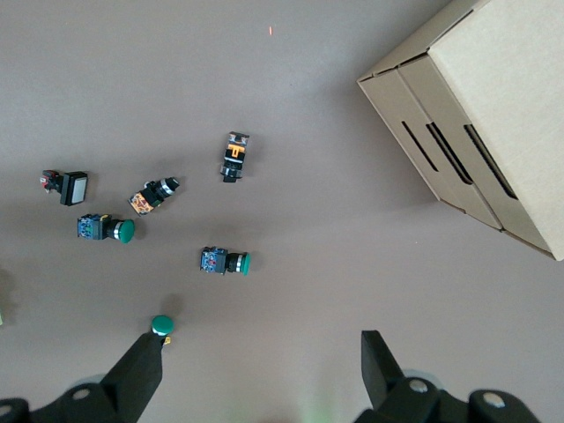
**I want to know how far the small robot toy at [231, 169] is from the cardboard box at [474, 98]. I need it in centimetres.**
approximately 33.5 cm

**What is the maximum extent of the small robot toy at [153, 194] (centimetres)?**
approximately 7.8 cm

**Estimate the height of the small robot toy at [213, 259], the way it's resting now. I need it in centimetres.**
approximately 2.9 cm

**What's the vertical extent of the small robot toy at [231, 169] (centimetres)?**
approximately 3.5 cm

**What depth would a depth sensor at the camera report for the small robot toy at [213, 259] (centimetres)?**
approximately 55.6 cm

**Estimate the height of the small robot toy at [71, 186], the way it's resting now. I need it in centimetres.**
approximately 3.3 cm

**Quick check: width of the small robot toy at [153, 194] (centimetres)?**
approximately 3.7 cm

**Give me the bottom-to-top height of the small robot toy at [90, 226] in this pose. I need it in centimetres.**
approximately 3.3 cm

